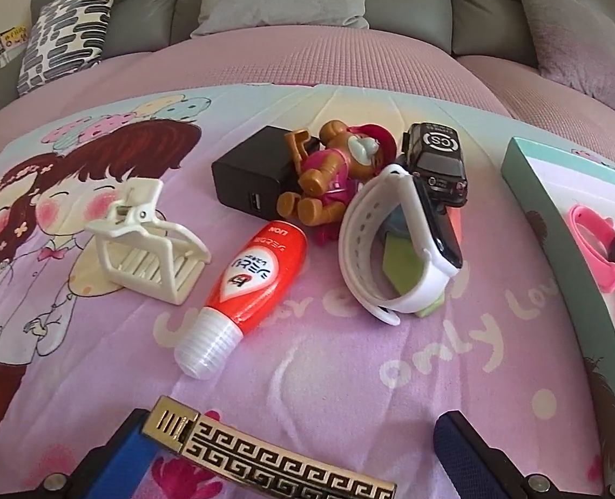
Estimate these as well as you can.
Tell me how far it is between the point at (453, 348) and the black charger near (249, 177).
approx. 12.2 centimeters
Locate the white smartwatch and estimate the distance from the camera (centimeters).
(359, 244), 15.0 centimeters
Point to the gold-and-black hair barrette.
(282, 467)
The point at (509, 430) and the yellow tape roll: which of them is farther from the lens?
I don't see the yellow tape roll anywhere in the frame.
What's the camera depth reading for the red-and-white tube?
approx. 12.4 centimeters
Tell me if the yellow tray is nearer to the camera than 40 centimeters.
I can't spot any yellow tray.
